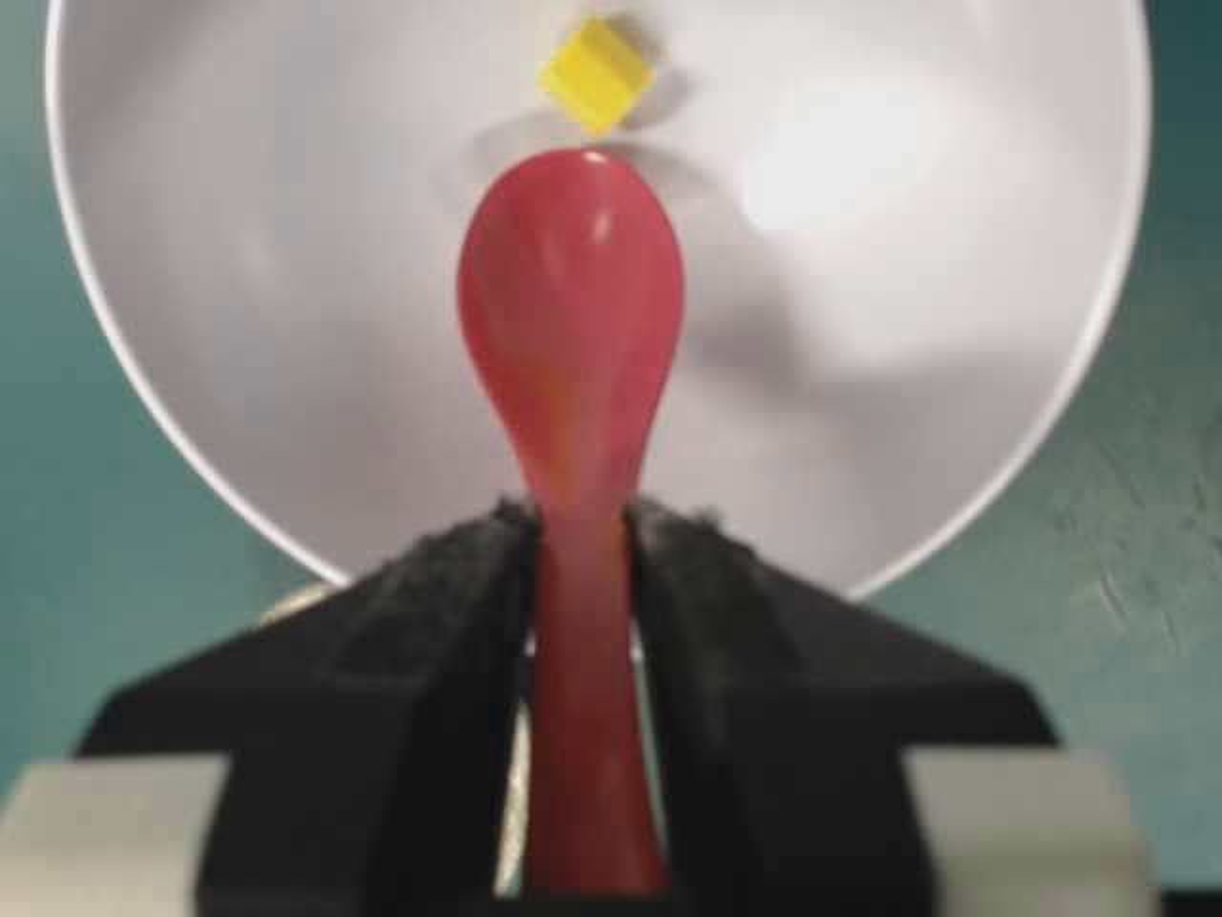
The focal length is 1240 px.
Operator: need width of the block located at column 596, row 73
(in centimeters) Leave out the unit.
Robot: 1.6
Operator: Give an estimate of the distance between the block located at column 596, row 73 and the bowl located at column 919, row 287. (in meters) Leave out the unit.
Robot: 0.069
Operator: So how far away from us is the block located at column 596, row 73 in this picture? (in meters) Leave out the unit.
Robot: 0.221
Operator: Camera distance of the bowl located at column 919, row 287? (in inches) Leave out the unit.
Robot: 8.4
